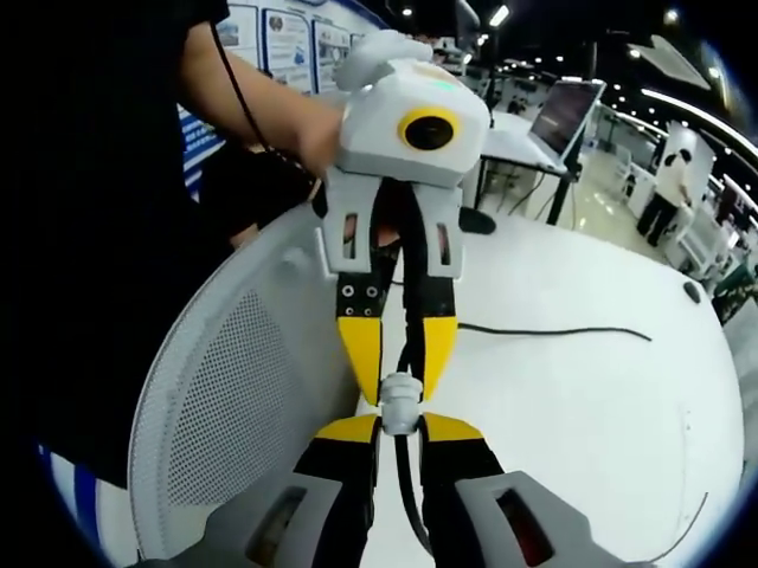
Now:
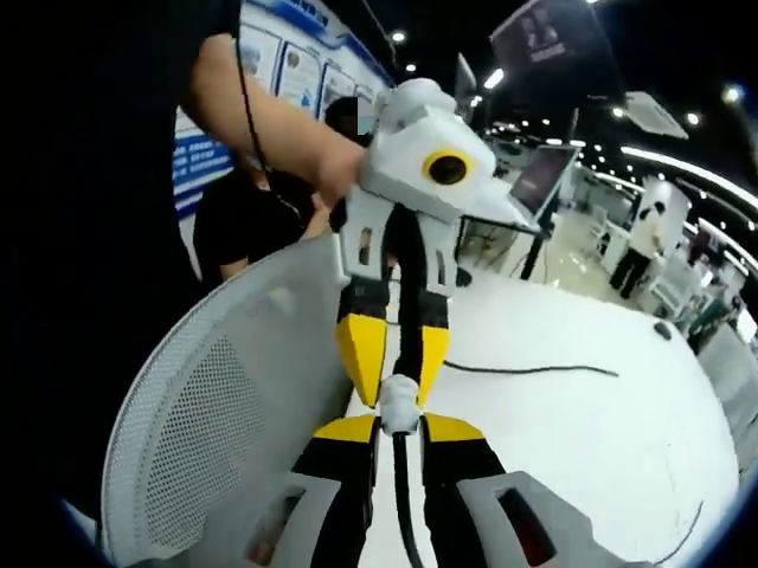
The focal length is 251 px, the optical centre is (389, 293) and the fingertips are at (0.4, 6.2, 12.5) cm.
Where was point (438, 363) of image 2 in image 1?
[447, 353]
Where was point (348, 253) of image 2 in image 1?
[332, 248]
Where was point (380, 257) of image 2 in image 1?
[369, 246]
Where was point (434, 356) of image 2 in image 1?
[439, 347]
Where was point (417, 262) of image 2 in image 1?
[416, 241]
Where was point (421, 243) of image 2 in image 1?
[419, 217]
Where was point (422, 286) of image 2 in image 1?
[422, 272]
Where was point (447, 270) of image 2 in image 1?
[451, 245]
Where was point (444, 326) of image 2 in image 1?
[450, 313]
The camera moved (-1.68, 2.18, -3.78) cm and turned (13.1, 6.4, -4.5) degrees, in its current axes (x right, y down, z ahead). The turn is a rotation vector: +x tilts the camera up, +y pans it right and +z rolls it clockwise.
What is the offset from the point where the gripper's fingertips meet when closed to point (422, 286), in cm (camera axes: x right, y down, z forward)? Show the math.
In image 1: (422, 272)
Lens distortion: small
Corrected for the turn = (422, 272) rotated by (-13.1, -6.4, 4.5) degrees = (393, 331)
Shift in y = 331 - 286 = 45 px
Pixels from centre = 331 - 293 = 38 px
Depth = (focal length × move down - pixels from centre × move ahead) / shift = (251 × 2.18 - 38 × (-3.78)) / 45 = (547.18 - (-143.64)) / 45 = 690.82 / 45 = 15.4 cm
Right of the camera = (x - centre x) × depth / focal length = (422 - 389) × 15.4 / 251 = 2.0 cm
Down from the camera = (y - centre y) × depth / focal length = (286 - 293) × 15.4 / 251 = -0.4 cm
From the fingertips = (right, down, depth) - fingertips = (2.0, -0.4, 15.4) - (0.4, 6.2, 12.5) = (1.6, -6.6, 2.9) cm
Is that point where the fingertips would close? no
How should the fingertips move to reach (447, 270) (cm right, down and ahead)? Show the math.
In image 1: (451, 245)
Lens distortion: small
Corrected for the turn = (451, 245) rotated by (-13.1, -6.4, 4.5) degrees = (422, 307)
Shift in y = 307 - 270 = 37 px
Pixels from centre = 307 - 293 = 14 px
Depth = (focal length × move down - pixels from centre × move ahead) / shift = (251 × 2.18 - 14 × (-3.78)) / 37 = (547.18 - (-52.92)) / 37 = 600.1 / 37 = 16.2 cm
Right of the camera = (x - centre x) × depth / focal length = (447 - 389) × 16.2 / 251 = 3.7 cm
Down from the camera = (y - centre y) × depth / focal length = (270 - 293) × 16.2 / 251 = -1.5 cm
From the fingertips = (right, down, depth) - fingertips = (3.7, -1.5, 16.2) - (0.4, 6.2, 12.5) = (3.3, -7.7, 3.7) cm
Is that point where the fingertips would close? no
